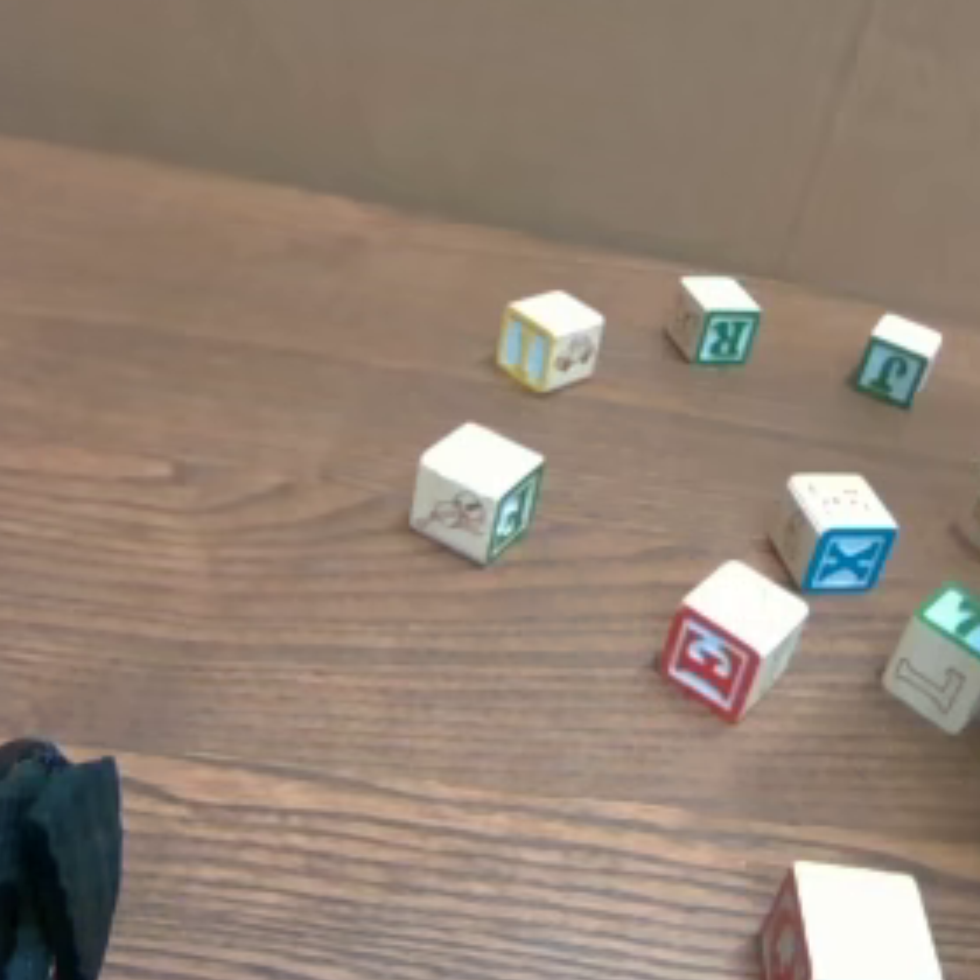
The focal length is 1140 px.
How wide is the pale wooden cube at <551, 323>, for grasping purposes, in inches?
I'd estimate 1.6 in.
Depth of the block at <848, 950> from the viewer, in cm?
Roughly 24.7 cm from the viewpoint.
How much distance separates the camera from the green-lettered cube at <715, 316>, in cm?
Estimated at 51.3 cm.
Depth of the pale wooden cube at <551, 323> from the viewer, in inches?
Approximately 18.2 in.
